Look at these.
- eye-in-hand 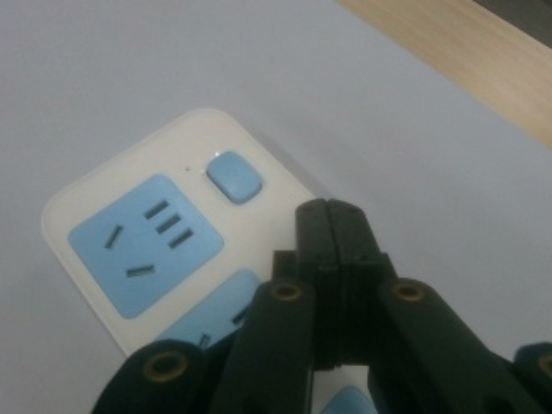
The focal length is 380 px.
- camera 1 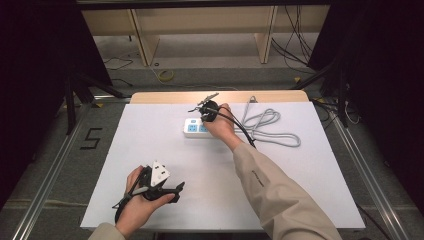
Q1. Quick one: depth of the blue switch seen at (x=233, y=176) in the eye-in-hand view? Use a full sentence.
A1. From the lens, the blue switch seen at (x=233, y=176) in the eye-in-hand view is about 12.2 cm away.

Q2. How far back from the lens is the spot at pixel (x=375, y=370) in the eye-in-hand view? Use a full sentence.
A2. The distance between the lens and the spot at pixel (x=375, y=370) in the eye-in-hand view is 7.4 cm.

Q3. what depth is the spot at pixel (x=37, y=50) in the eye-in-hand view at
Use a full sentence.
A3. The depth of the spot at pixel (x=37, y=50) in the eye-in-hand view is 18.1 cm.

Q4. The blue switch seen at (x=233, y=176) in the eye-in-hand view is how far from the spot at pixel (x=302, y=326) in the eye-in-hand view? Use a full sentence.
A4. Between the spot at pixel (x=302, y=326) in the eye-in-hand view and the blue switch seen at (x=233, y=176) in the eye-in-hand view, the distance is 7.0 cm.

